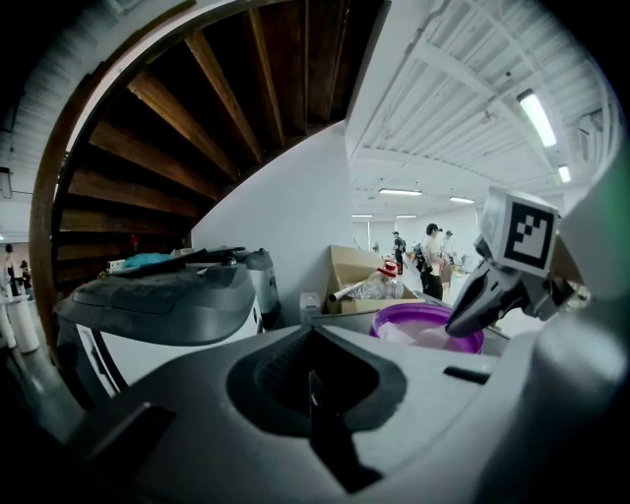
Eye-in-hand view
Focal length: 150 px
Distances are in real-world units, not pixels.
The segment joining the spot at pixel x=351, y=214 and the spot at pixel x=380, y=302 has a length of 1.03 m.
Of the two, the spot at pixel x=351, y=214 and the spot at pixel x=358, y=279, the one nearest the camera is the spot at pixel x=358, y=279.
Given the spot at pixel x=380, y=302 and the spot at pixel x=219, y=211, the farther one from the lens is the spot at pixel x=219, y=211.
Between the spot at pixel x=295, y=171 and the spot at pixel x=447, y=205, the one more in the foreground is the spot at pixel x=295, y=171.
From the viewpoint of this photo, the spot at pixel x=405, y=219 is 5.07 m away.
